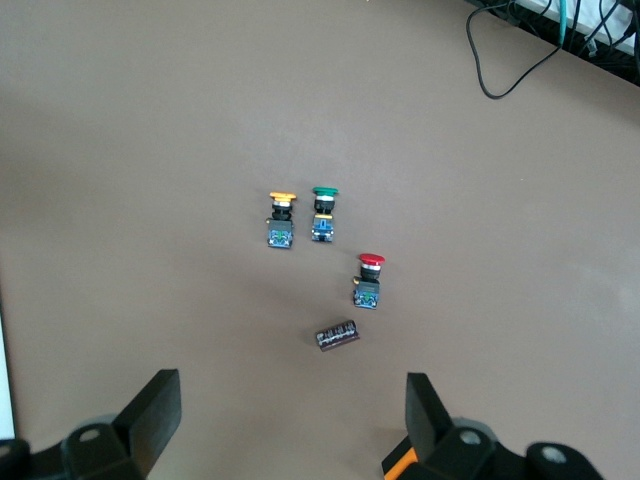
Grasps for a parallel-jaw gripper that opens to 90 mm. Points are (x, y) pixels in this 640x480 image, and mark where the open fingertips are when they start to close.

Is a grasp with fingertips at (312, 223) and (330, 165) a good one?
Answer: No

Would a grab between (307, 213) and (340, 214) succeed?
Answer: Yes

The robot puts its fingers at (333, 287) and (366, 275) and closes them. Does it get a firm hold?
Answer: No

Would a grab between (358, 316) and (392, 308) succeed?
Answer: No

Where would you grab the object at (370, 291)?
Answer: [[347, 277], [384, 282]]

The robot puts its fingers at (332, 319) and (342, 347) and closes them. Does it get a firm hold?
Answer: Yes

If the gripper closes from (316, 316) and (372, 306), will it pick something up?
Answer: No

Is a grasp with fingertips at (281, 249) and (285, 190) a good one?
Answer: Yes

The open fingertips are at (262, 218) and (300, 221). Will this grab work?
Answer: Yes

